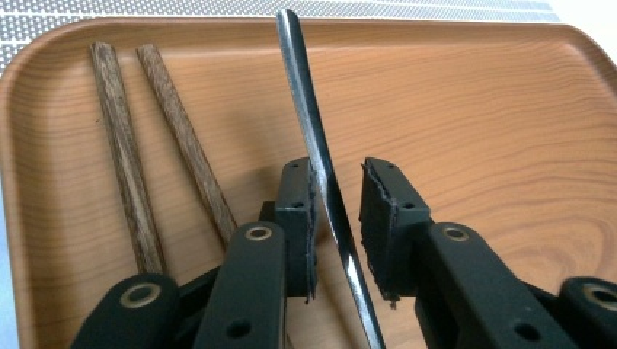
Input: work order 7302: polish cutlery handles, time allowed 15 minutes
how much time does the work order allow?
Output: it allows 15 minutes.
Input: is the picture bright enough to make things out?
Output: yes, it's well lit and things are easy to make out.
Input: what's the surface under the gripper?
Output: a tray with a wood grain look
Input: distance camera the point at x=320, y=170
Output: 8.8 centimeters
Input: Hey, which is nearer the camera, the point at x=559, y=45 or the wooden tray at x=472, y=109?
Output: the wooden tray at x=472, y=109
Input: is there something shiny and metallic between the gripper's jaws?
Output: yes, a slim shiny metal piece is between the jaws.
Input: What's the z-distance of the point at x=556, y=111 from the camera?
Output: 21.4 centimeters
